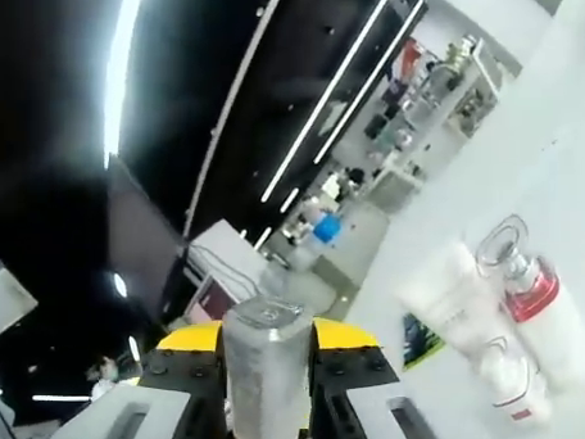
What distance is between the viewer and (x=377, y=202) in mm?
2148

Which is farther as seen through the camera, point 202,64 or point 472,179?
point 202,64

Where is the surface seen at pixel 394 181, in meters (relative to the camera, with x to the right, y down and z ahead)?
(0.769, -0.274, 1.931)

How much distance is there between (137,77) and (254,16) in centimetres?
138.7

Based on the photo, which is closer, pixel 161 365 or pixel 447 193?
pixel 161 365

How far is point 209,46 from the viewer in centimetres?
224.7

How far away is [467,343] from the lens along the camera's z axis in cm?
14.4

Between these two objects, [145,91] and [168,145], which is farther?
[168,145]

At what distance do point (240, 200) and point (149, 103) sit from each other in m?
3.185

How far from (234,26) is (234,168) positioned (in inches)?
97.47

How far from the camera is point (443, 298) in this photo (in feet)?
0.487

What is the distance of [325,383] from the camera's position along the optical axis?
0.231ft

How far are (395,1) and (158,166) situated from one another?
204.98 inches

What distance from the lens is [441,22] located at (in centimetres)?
377.6

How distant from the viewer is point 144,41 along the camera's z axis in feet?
5.670

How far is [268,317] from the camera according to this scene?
10.3 cm

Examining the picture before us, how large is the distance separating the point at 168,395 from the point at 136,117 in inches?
113.51

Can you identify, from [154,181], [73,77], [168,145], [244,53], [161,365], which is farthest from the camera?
[154,181]

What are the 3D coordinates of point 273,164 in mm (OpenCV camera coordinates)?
(-358, -1062, 5224)

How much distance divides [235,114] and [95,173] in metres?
1.948

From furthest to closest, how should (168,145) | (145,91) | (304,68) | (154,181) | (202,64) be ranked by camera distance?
(304,68)
(154,181)
(168,145)
(202,64)
(145,91)

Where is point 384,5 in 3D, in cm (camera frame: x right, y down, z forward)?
(181.1, -386.6, 365.6)

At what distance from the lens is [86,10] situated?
119.2 centimetres
